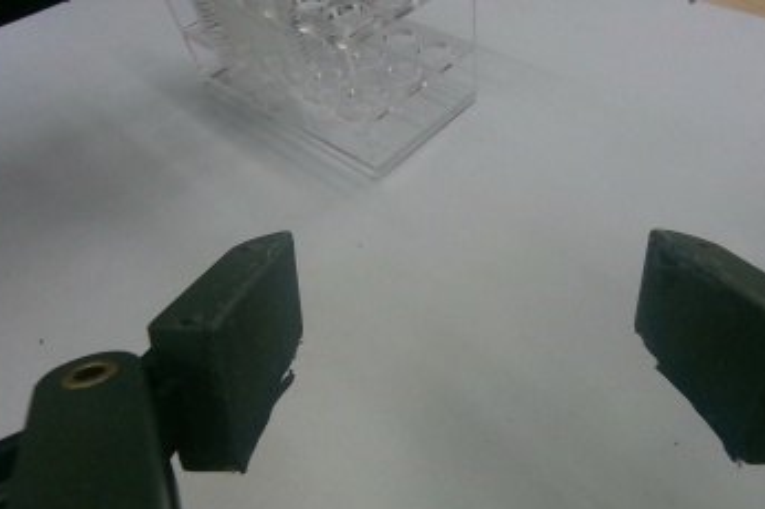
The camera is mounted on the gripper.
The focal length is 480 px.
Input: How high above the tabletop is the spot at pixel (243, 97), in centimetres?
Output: 0.0 centimetres.
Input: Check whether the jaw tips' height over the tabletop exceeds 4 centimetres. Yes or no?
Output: Yes.
